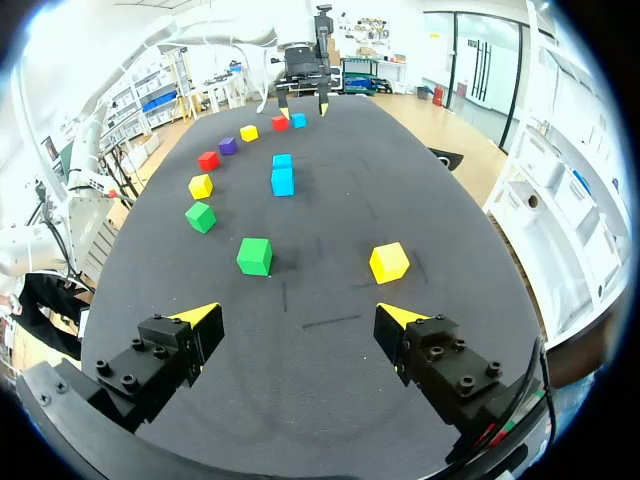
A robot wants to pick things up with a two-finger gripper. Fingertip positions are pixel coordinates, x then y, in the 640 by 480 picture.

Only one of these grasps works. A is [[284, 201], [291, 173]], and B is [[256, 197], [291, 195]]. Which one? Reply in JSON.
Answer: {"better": "A", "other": "slips"}

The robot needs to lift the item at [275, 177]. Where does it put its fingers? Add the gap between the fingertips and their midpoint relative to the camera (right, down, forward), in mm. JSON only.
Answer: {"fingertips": [[267, 187], [301, 185]], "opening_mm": 52, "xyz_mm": [-33, -72, 322]}

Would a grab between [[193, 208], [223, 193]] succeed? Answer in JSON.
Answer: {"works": false, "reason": "misses"}

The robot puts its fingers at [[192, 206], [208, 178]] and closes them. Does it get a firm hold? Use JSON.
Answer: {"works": true}

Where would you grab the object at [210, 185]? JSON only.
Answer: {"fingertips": [[189, 198], [216, 183]]}

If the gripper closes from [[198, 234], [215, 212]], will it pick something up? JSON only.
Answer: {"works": true}

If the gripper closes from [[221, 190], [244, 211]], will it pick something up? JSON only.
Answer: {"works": false, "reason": "misses"}

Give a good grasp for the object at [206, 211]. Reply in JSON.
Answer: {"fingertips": [[188, 238], [215, 205]]}

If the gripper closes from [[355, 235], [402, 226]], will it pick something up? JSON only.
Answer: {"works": false, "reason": "misses"}

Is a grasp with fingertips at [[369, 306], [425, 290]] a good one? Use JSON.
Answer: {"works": false, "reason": "misses"}

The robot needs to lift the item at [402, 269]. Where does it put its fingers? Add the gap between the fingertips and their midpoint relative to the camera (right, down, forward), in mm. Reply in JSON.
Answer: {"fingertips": [[356, 262], [413, 269]], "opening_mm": 68, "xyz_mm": [89, 37, 221]}

